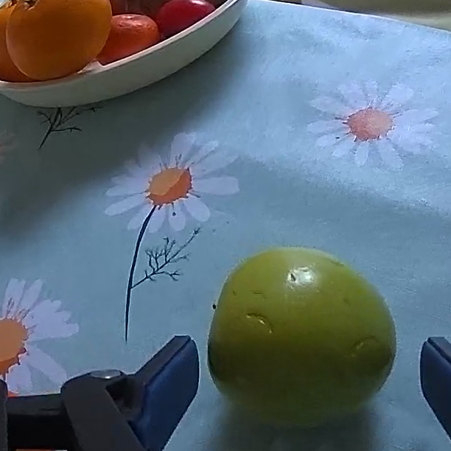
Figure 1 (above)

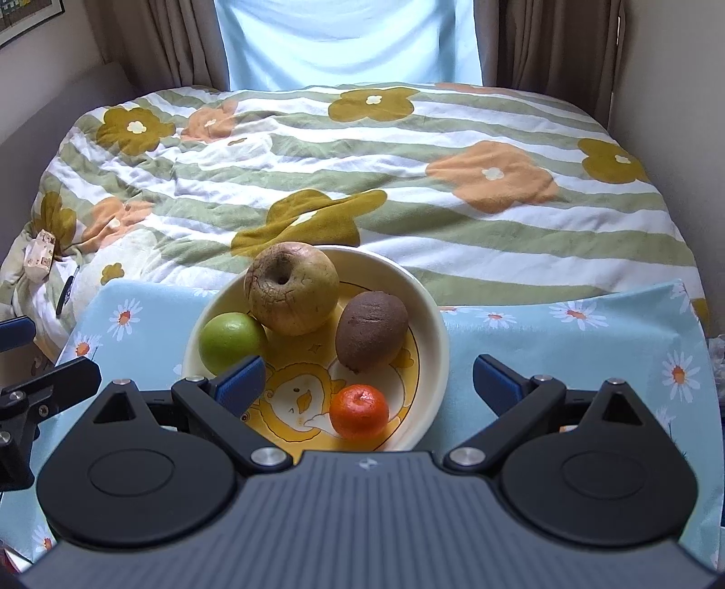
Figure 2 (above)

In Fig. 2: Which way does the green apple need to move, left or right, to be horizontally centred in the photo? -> Right.
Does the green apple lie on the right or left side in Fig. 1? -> Right.
